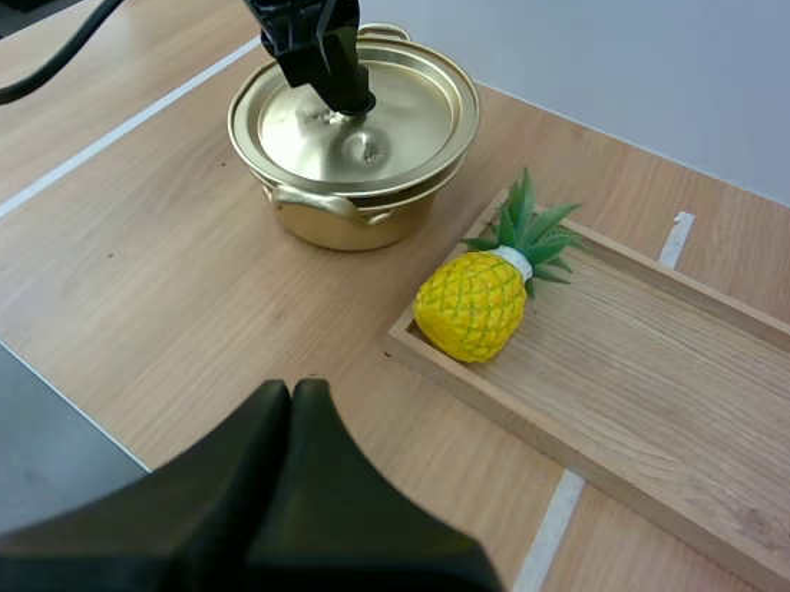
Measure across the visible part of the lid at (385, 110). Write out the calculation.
Actual size ≈ 17.1 cm
Endpoints: (240, 154), (472, 84)
Apparent size = sqrt((472 - 240)^2 + (154 - 84)^2) = 242 px
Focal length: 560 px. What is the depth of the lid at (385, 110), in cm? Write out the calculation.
Depth = focal length * actual size / apparent size = 560 * 17.1 / 242 = 39.6 cm
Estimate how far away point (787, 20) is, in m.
0.38
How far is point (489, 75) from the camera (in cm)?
54.3
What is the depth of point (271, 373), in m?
0.35
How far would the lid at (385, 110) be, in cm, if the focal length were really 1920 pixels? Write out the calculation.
Depth = focal length * actual size / apparent size = 1920 * 17.1 / 242 = 135.7 cm
